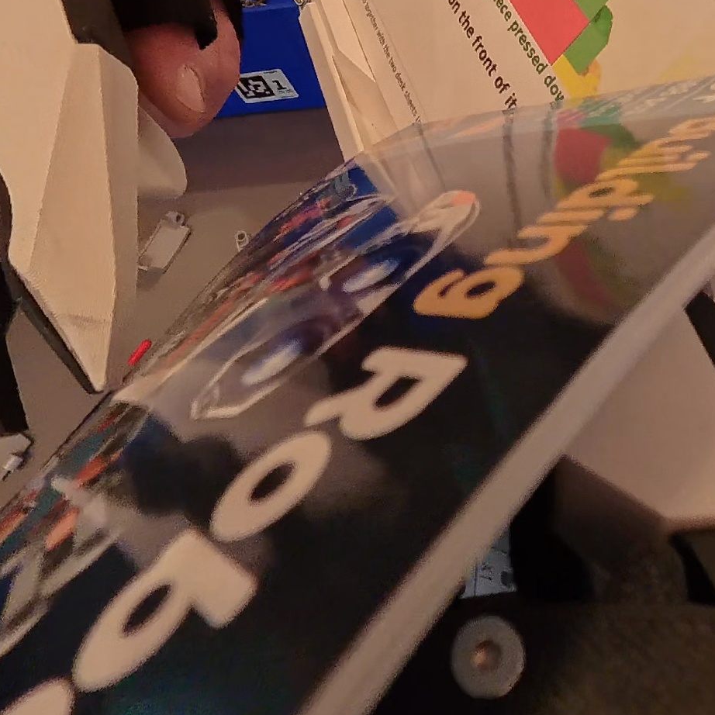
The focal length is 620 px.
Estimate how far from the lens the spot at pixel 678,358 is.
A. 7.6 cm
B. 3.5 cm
A.
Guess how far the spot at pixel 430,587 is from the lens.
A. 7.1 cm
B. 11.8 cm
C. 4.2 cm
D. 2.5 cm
C.
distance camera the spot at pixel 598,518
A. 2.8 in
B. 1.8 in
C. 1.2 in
A.
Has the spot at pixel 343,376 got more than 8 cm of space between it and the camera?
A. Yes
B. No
B.
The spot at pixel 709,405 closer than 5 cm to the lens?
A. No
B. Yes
A.
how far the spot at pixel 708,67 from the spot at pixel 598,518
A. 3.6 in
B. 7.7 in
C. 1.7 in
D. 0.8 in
A.
